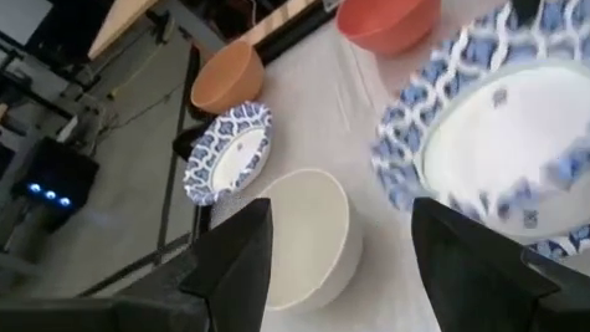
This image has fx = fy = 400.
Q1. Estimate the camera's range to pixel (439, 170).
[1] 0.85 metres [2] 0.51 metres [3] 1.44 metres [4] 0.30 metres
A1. 4

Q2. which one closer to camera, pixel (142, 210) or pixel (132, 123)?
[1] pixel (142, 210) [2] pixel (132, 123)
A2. 1

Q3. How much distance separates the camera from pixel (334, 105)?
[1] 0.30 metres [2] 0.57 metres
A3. 2

